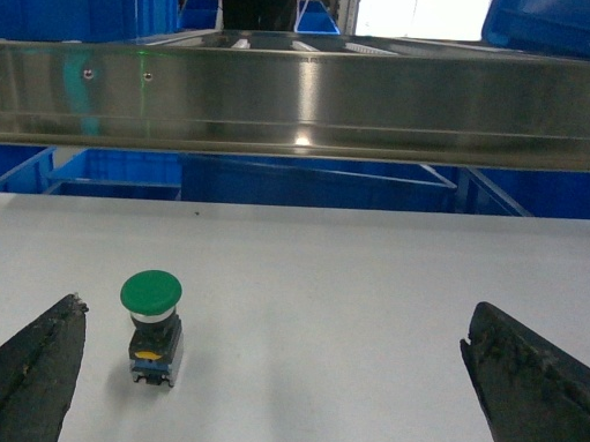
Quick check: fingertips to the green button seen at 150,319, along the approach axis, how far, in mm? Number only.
130
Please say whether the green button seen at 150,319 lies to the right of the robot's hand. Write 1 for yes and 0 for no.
0
